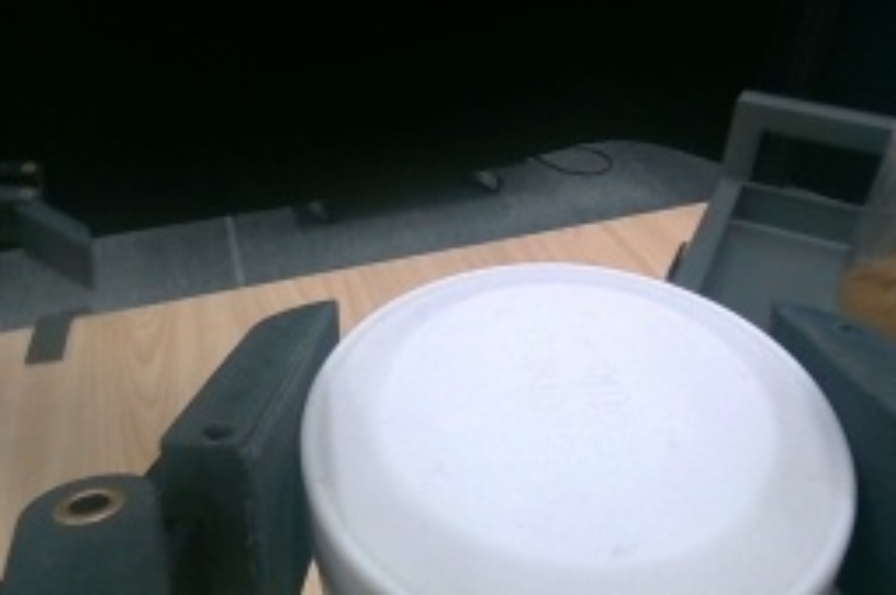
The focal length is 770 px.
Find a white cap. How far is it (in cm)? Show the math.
Pixel: (579, 463)
Endpoints: (309, 493), (855, 493)
Apparent span = 855 - 309 = 546 px
Physical span ≈ 5.4 cm
Distance from the camera = focal length · physical span / apparent span = 770 · 5.4 / 546 = 7.6 cm
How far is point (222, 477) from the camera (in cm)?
7.1
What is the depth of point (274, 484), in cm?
7.7
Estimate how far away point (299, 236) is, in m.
1.664
